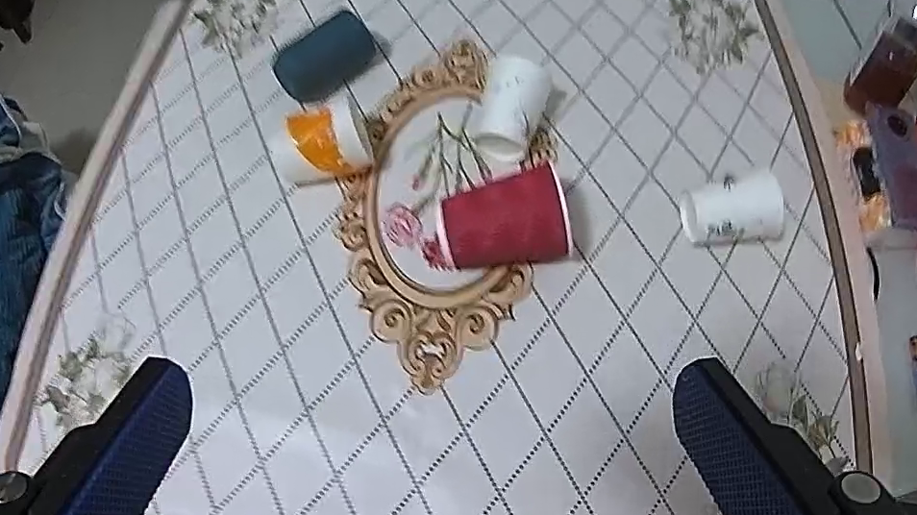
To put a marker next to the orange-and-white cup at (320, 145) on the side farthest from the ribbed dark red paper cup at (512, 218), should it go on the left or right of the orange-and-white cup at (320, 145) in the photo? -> left
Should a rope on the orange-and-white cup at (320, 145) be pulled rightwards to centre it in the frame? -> yes
